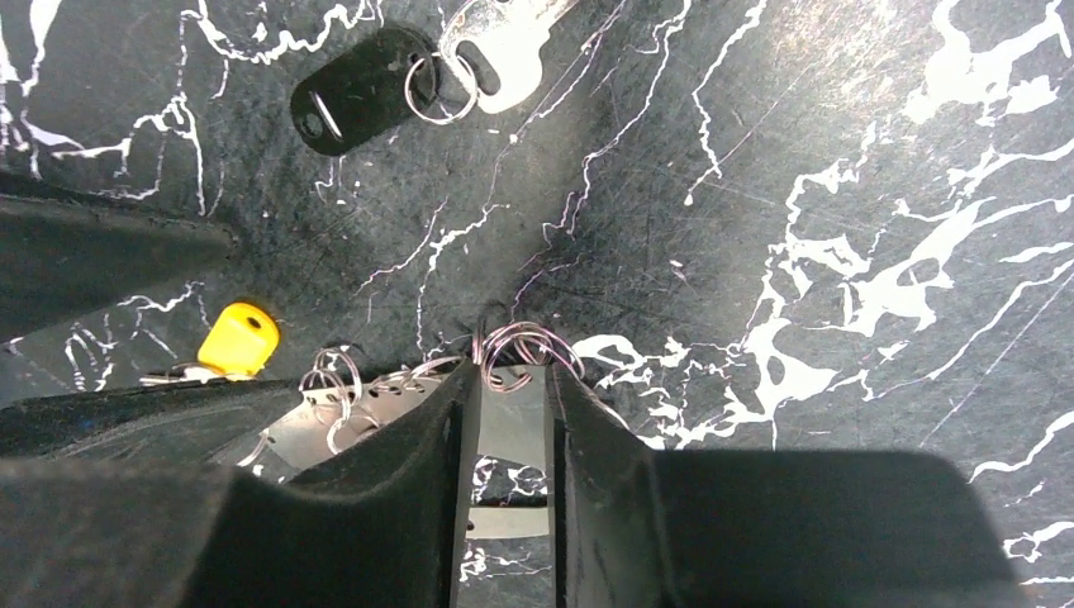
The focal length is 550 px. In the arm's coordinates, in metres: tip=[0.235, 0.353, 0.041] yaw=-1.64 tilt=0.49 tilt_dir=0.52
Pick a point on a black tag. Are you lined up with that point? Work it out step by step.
Black tag: pixel (348, 101)
Going straight down, the gripper lands at: (534, 331)
Gap right in the picture ≈ -0.049 m
Gap up in the picture ≈ 0.066 m
Picture right, in the arm's axes = (cos(yaw), sin(yaw)) = (cos(-1.64), sin(-1.64)) = (-0.069, -0.998)
Picture up, in the arm's axes = (-sin(yaw), cos(yaw)) = (0.998, -0.069)
Move = gap right × picture right + gap up × picture up = -0.049 × (-0.069, -0.998) + 0.066 × (0.998, -0.069) = (0.069, 0.044) m
Target = tip + move = (0.235, 0.353) + (0.069, 0.044) = (0.304, 0.397) m
Distance to move = √(0.069² + 0.044²) = 0.082 m
Lined up (within 0.02 m)? 0.082 ≥ 0.02, so no
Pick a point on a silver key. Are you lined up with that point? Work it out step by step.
Silver key: pixel (504, 28)
Going straight down, the gripper lands at: (534, 331)
Gap right in the picture ≈ -0.005 m
Gap up in the picture ≈ 0.084 m
Picture right, in the arm's axes = (cos(yaw), sin(yaw)) = (cos(-1.64), sin(-1.64)) = (-0.069, -0.998)
Picture up, in the arm's axes = (-sin(yaw), cos(yaw)) = (0.998, -0.069)
Move = gap right × picture right + gap up × picture up = -0.005 × (-0.069, -0.998) + 0.084 × (0.998, -0.069) = (0.084, -0.001) m
Target = tip + move = (0.235, 0.353) + (0.084, -0.001) = (0.319, 0.352) m
Distance to move = √(0.084² + (-0.001)²) = 0.084 m
Lined up (within 0.02 m)? 0.084 ≥ 0.02, so no
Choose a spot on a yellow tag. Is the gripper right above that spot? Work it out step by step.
Yellow tag: pixel (236, 348)
Going straight down, the gripper lands at: (534, 331)
Gap right in the picture ≈ -0.115 m
Gap up in the picture ≈ -0.023 m
Picture right, in the arm's axes = (cos(yaw), sin(yaw)) = (cos(-1.64), sin(-1.64)) = (-0.069, -0.998)
Picture up, in the arm's axes = (-sin(yaw), cos(yaw)) = (0.998, -0.069)
Move = gap right × picture right + gap up × picture up = -0.115 × (-0.069, -0.998) + (-0.023) × (0.998, -0.069) = (-0.015, 0.116) m
Target = tip + move = (0.235, 0.353) + (-0.015, 0.116) = (0.220, 0.469) m
Distance to move = √((-0.015)² + 0.116²) = 0.117 m
Lined up (within 0.02 m)? 0.117 ≥ 0.02, so no
